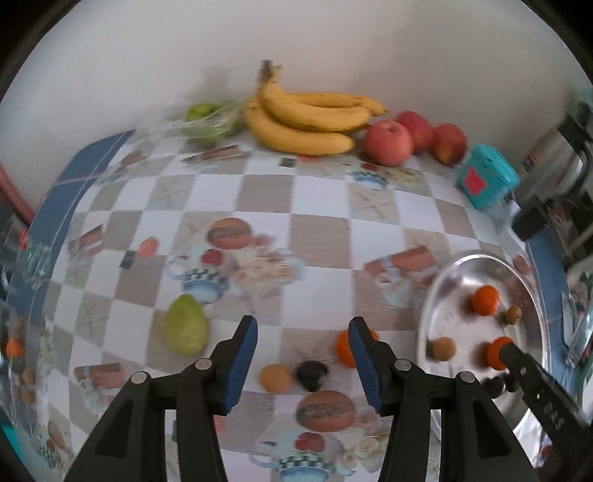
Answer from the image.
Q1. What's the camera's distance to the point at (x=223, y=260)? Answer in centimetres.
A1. Roughly 22.5 cm.

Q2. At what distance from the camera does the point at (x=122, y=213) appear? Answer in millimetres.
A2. Roughly 245 mm.

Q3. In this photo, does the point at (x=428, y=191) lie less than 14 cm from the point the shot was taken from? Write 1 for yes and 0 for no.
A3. 0

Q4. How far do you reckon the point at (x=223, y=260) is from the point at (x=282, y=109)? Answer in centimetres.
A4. Roughly 21.6 cm.

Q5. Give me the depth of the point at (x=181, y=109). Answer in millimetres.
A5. Roughly 323 mm.

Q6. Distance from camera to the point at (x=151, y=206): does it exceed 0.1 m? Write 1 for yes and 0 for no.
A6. 1

